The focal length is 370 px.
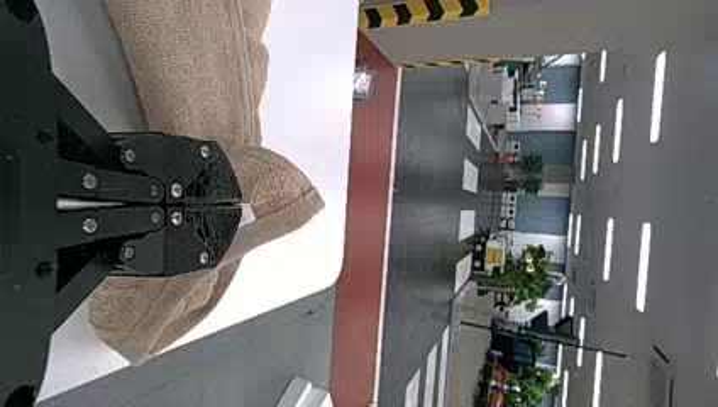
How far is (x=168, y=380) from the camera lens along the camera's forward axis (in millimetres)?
1218

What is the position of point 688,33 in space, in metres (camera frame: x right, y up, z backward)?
(1.865, 0.972, -2.106)

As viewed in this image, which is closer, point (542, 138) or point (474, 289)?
point (474, 289)

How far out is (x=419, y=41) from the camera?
2467 millimetres

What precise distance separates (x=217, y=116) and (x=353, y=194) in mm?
2259

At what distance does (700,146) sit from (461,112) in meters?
3.036

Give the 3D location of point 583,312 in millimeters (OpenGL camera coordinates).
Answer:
(5830, -2953, -9719)

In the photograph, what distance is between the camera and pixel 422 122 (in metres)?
3.961

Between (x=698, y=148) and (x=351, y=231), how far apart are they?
4051 millimetres

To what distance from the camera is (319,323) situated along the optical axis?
6.995ft

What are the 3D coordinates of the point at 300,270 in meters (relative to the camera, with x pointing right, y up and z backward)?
(-0.081, -0.086, -0.464)

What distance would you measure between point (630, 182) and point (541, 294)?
331.4 centimetres

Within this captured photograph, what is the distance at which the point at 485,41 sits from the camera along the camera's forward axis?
93.81 inches

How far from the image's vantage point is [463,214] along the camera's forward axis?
267.98 inches

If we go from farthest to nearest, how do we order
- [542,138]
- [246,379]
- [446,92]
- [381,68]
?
[542,138] > [446,92] > [381,68] > [246,379]

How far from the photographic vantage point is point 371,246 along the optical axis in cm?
290.7

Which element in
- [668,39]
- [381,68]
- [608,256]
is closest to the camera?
[668,39]

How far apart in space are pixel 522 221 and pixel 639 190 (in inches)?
335.53

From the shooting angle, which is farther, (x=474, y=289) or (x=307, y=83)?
(x=474, y=289)

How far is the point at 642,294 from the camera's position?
5239 mm

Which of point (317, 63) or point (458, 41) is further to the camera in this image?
point (458, 41)

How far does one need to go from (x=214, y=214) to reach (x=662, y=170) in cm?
628.7

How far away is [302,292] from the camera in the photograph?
0.467 m
